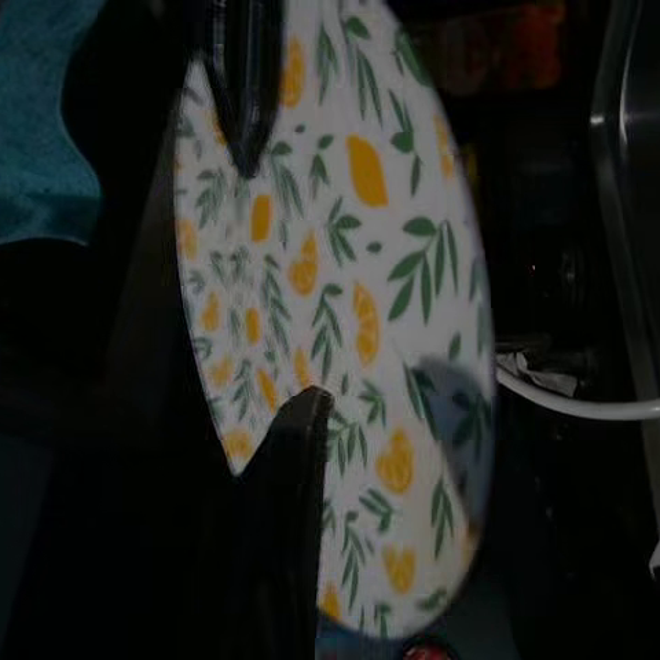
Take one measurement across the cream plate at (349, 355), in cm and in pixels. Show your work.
Physical size ~ 17.9 cm
Edges: (283, 54), (411, 631)
Size in the image = sqrt((411 - 283)**2 + (631 - 54)**2) = 591 px
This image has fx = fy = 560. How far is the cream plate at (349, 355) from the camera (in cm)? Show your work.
Depth = focal length * physical size / size in the image = 560 * 17.9 / 591 = 17.0 cm
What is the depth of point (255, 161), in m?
0.206
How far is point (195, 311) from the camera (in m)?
0.271
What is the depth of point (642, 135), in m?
0.530
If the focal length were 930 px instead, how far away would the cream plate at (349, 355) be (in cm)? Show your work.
Depth = focal length * physical size / size in the image = 930 * 17.9 / 591 = 28.2 cm
